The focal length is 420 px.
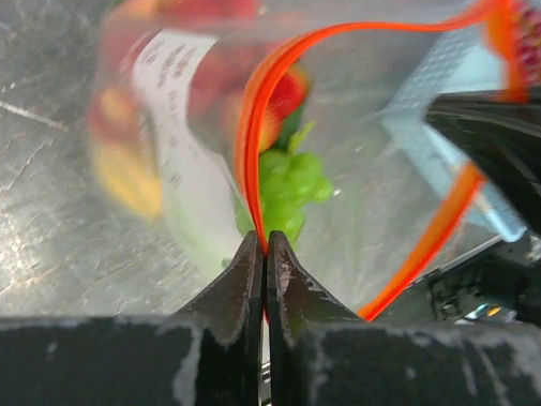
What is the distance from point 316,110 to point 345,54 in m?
0.070

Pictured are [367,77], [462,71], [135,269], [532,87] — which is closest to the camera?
[532,87]

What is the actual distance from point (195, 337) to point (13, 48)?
0.364 meters

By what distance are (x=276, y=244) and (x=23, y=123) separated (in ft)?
0.955

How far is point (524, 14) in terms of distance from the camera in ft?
1.662

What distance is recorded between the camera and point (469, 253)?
0.570 meters

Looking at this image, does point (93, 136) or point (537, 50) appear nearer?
point (93, 136)

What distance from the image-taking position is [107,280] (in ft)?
1.223

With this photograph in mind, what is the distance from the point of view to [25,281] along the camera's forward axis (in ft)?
1.132

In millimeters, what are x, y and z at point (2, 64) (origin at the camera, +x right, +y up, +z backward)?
(-206, 106, -314)

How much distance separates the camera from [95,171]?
0.354m

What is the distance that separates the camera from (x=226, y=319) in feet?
0.251

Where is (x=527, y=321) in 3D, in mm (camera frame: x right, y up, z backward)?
(300, -139, -489)

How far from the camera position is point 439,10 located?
485 mm

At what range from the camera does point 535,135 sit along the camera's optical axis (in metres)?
0.157

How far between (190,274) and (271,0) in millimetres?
277

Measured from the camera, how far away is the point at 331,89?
0.439 metres

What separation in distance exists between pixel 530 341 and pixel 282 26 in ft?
1.361

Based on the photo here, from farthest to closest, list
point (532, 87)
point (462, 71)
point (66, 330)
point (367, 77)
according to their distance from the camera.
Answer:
point (462, 71), point (367, 77), point (532, 87), point (66, 330)

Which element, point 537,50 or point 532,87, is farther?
point 537,50

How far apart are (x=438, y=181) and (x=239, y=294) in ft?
1.458

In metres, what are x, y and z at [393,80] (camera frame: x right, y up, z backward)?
(0.141, 0.140, -0.472)

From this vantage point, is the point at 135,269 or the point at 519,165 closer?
the point at 519,165
